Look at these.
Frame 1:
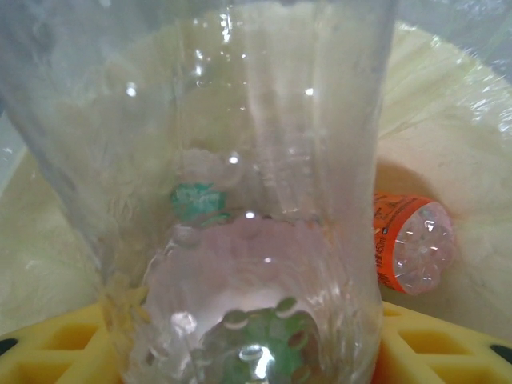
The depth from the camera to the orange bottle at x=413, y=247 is 0.198 m.
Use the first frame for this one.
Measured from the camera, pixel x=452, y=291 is 0.210 m away.
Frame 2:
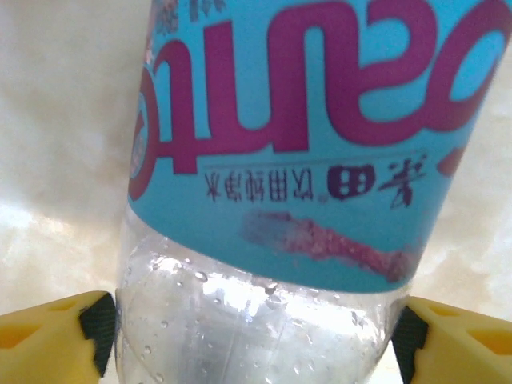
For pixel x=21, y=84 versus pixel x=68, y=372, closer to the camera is pixel x=68, y=372.
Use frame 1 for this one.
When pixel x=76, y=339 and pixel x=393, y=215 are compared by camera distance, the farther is pixel x=393, y=215.
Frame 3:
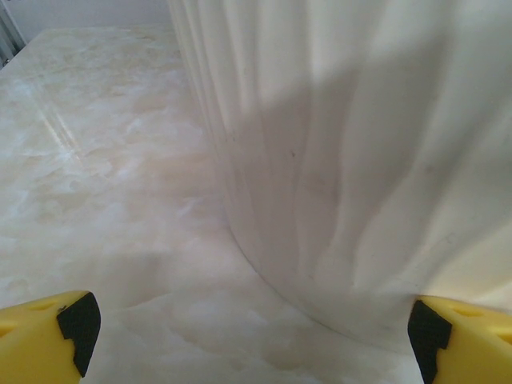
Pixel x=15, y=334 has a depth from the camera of 0.065 m.
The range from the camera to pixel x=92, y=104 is 0.288 m.
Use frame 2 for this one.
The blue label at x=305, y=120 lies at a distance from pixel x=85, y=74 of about 0.082 m.
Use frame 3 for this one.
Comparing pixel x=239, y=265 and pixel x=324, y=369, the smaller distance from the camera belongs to pixel x=324, y=369.
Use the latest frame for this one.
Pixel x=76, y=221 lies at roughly 0.199 m from the camera.
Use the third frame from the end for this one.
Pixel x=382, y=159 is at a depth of 0.233 m.
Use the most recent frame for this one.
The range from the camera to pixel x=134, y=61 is 0.340 m.
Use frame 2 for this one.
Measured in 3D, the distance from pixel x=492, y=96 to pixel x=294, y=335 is 0.106 m.
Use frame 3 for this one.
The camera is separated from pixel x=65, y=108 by 0.286 m.
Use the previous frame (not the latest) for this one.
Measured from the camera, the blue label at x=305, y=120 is 0.079 m away.
